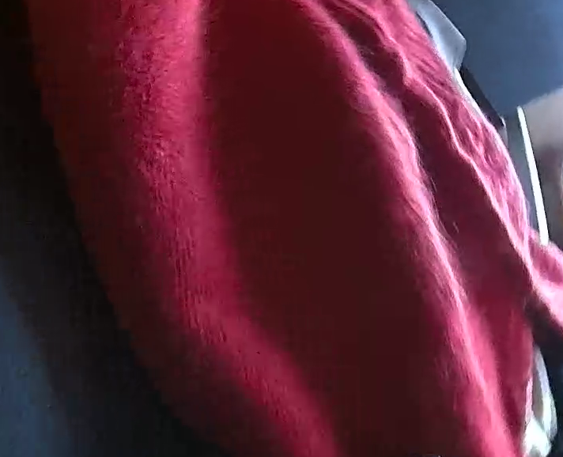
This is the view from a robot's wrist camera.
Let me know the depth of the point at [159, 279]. The point at [159, 279] sits about 10.2cm away.
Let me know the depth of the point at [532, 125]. The point at [532, 125] sits about 128.7cm away.
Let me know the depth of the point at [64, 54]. The point at [64, 54] sits about 9.7cm away.
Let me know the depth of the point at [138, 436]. The point at [138, 436] sits about 10.3cm away.
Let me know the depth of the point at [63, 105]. The point at [63, 105] sits about 10.0cm away.
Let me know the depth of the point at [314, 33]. The point at [314, 33] sits about 13.6cm away.
